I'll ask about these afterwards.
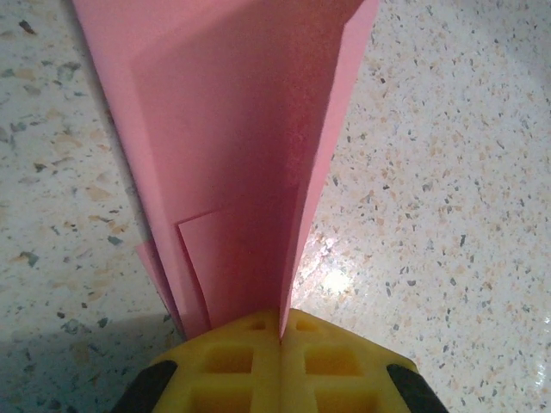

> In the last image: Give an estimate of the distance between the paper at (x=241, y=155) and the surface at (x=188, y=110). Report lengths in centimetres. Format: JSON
{"answer_cm": 1.8}
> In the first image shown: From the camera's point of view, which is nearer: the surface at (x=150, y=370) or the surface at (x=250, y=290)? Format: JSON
{"answer": "surface at (x=150, y=370)"}
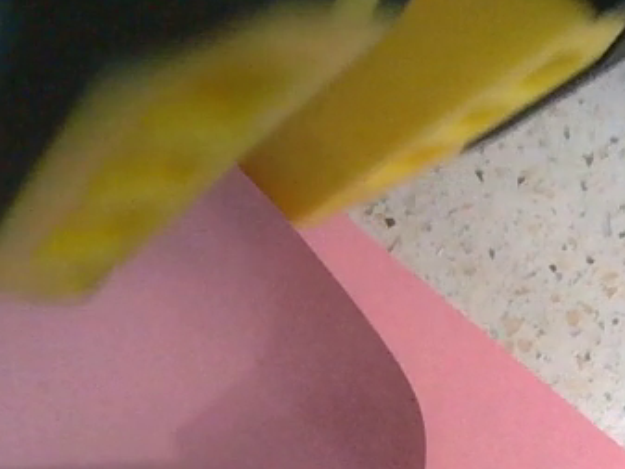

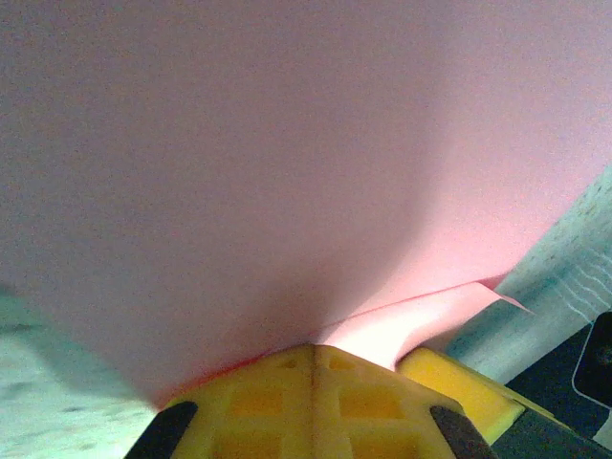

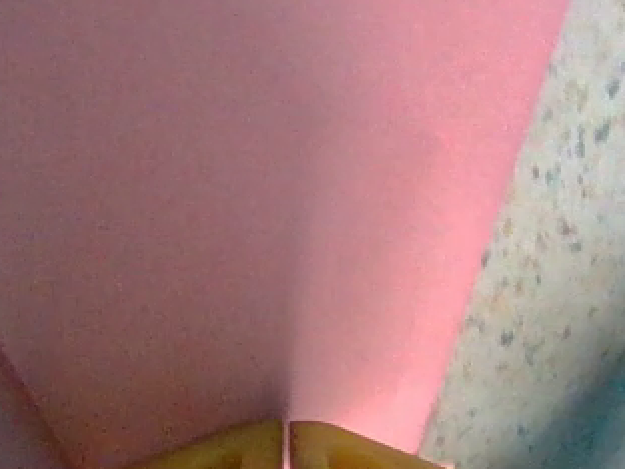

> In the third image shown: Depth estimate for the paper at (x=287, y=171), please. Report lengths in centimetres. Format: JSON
{"answer_cm": 4.9}
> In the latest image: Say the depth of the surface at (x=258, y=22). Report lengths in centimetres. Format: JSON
{"answer_cm": 6.3}
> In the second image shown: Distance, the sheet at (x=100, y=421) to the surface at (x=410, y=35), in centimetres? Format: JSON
{"answer_cm": 8.9}
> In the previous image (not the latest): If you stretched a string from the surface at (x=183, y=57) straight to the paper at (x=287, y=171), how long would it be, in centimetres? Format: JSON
{"answer_cm": 2.0}
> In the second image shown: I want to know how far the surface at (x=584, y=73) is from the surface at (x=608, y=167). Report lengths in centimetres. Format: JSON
{"answer_cm": 7.3}
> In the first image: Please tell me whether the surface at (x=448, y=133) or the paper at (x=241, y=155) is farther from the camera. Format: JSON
{"answer": "surface at (x=448, y=133)"}
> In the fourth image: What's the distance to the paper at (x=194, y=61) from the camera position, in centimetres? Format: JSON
{"answer_cm": 6.1}
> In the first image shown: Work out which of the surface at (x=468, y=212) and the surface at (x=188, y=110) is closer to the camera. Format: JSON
{"answer": "surface at (x=188, y=110)"}
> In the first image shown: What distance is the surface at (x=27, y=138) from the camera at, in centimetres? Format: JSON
{"answer_cm": 7.5}
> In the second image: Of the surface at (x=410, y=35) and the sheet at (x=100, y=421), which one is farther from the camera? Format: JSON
{"answer": "sheet at (x=100, y=421)"}
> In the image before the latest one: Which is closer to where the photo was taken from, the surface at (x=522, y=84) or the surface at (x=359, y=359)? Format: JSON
{"answer": "surface at (x=522, y=84)"}
